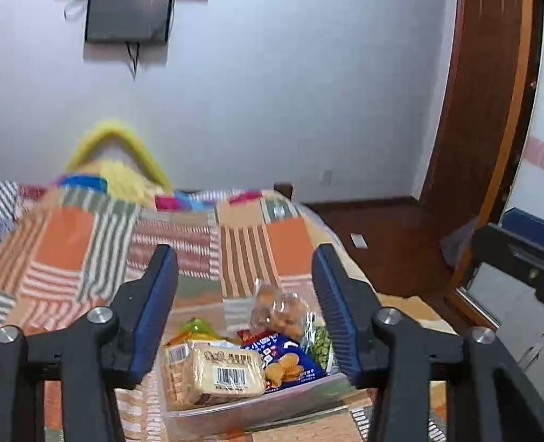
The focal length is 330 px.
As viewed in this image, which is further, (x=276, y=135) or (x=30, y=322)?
(x=276, y=135)

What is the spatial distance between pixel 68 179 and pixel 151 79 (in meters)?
0.828

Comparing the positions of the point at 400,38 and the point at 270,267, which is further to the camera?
the point at 400,38

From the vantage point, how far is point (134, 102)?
1402 mm

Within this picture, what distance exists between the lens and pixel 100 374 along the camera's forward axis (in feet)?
0.199

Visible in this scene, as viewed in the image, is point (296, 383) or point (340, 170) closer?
point (296, 383)

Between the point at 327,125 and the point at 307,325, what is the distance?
64.62 inches

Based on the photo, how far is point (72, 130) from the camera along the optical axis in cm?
134.4

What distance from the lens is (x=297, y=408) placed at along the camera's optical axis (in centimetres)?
33.0

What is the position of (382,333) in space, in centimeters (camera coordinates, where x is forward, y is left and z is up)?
(7.7, -2.8, -2.9)

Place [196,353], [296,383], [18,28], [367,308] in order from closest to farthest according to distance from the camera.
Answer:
[367,308], [196,353], [296,383], [18,28]

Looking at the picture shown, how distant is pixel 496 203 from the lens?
3.766 feet

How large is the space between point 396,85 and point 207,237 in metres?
1.726

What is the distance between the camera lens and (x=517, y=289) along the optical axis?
3.523 ft

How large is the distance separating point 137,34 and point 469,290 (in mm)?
1922

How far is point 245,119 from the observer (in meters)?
1.653

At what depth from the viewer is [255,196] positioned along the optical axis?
0.901 metres

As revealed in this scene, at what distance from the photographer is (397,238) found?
1.961m

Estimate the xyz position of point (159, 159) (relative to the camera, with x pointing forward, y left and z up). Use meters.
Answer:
(1.591, 0.569, 0.303)

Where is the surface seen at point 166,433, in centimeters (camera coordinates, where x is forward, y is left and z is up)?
(30.5, 11.0, -24.7)

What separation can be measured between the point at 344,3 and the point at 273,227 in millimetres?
1436

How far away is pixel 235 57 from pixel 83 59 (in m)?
0.745

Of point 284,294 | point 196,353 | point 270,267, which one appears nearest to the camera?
point 196,353
